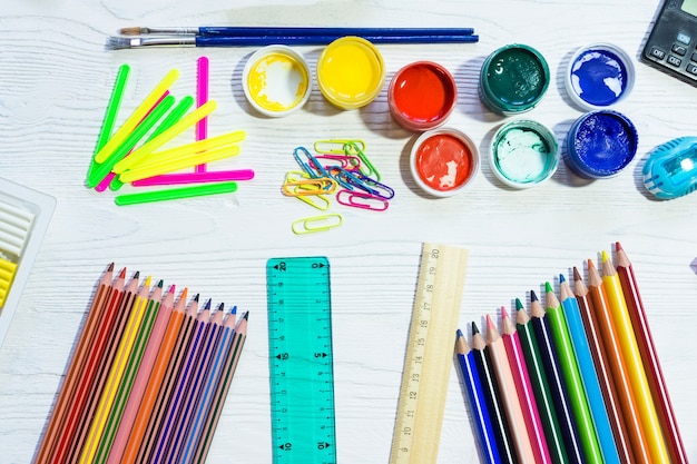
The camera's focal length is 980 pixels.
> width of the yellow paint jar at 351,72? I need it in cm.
3.9
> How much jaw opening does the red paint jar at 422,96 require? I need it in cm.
3.8
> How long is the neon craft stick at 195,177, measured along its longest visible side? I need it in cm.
6.7
